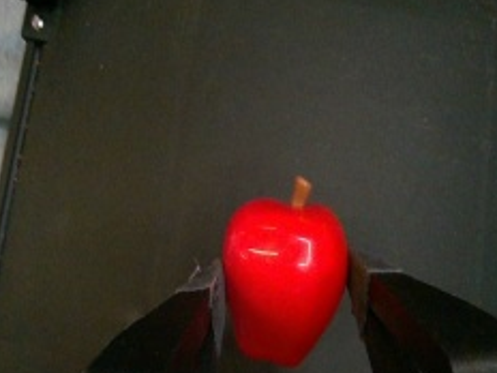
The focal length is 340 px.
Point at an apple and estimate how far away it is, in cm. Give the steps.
Position in the image: (285, 266)
Edge pixels: (226, 272), (345, 272)
Size in pixels = 345 - 226 = 119 px
Actual size ≈ 4.6 cm
Distance from the camera = focal length * actual size / size in pixels = 340 * 4.6 / 119 = 13.1 cm
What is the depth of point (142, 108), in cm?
26.8
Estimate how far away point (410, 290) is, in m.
0.103
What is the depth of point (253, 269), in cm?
12.3
